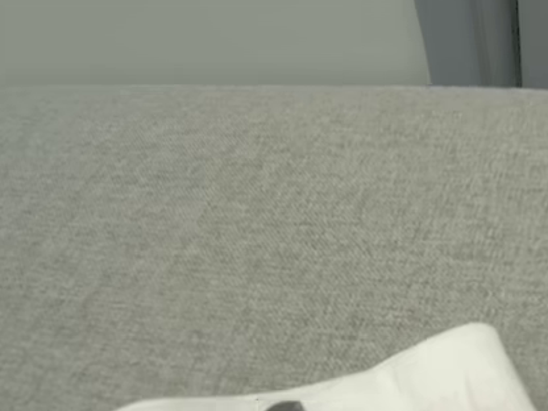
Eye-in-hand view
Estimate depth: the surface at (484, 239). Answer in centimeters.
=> 12.7 centimeters
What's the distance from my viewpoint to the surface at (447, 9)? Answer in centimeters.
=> 47.8 centimeters
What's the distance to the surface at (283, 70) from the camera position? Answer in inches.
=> 23.2 inches
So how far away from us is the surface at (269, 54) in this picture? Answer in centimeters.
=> 58.8 centimeters
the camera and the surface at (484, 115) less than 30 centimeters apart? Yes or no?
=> yes
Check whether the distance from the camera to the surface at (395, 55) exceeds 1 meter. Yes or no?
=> no
